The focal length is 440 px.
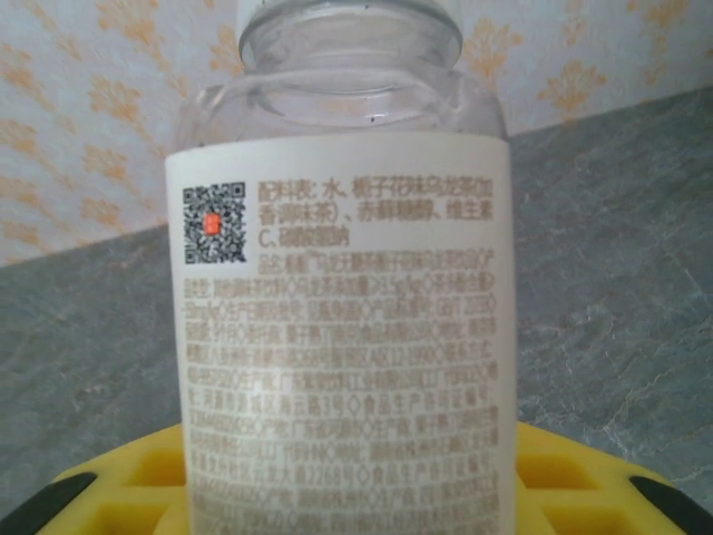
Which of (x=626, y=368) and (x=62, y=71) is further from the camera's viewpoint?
(x=62, y=71)

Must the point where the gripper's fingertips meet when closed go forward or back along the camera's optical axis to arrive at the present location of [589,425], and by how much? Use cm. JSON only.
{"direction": "forward", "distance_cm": 18.6}

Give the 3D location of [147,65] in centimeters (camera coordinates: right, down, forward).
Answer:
(-19.9, -18.5, 40.2)

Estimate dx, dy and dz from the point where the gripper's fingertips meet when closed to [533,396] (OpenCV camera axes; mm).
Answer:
(119, 57, 207)

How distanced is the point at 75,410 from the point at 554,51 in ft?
1.86

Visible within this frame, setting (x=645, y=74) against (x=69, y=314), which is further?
(x=69, y=314)

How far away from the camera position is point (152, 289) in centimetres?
49.7

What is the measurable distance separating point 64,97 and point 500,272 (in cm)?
51.9

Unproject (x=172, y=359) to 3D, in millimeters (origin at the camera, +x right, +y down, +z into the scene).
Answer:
(-186, 94, 427)

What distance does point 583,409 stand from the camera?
286 millimetres

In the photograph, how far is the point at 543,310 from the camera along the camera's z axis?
1.094ft

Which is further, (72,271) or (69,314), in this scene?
(72,271)

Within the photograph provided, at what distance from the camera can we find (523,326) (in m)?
0.33

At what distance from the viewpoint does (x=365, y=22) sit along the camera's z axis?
63 millimetres

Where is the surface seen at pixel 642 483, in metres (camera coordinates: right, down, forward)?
(0.040, 0.031, 0.061)

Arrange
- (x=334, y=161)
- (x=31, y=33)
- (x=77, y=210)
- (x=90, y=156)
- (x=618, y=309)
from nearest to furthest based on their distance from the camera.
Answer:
(x=334, y=161) → (x=618, y=309) → (x=31, y=33) → (x=90, y=156) → (x=77, y=210)

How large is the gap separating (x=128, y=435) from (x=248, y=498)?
0.42 metres

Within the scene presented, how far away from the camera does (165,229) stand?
1.825 feet

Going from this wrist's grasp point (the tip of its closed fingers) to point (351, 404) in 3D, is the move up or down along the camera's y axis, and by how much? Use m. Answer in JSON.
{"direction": "up", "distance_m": 0.019}

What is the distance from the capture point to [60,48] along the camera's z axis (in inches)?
15.44

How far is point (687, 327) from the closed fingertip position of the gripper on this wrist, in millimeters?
298

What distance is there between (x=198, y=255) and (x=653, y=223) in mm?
387

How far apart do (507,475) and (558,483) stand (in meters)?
0.02

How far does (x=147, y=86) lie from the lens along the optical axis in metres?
0.42

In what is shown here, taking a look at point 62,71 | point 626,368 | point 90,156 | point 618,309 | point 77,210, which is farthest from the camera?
point 77,210

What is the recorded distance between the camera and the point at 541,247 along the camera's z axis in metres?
0.36

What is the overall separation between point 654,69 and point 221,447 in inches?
19.17
